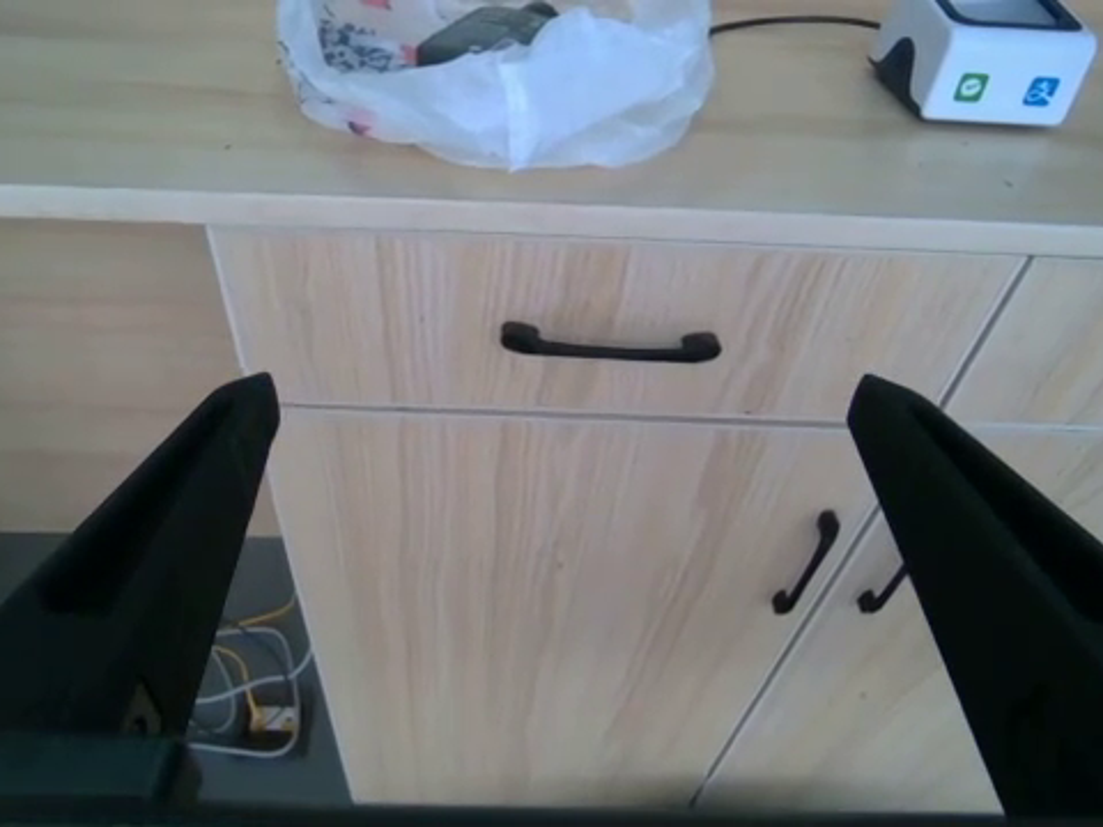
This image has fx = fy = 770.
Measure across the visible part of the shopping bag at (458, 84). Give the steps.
Actual size ≈ 24.1 cm
Edge pixels: (292, 84), (711, 84)
Apparent size = 711 − 292 = 419 px
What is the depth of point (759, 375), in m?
0.483
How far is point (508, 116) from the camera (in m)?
0.354
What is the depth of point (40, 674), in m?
0.071
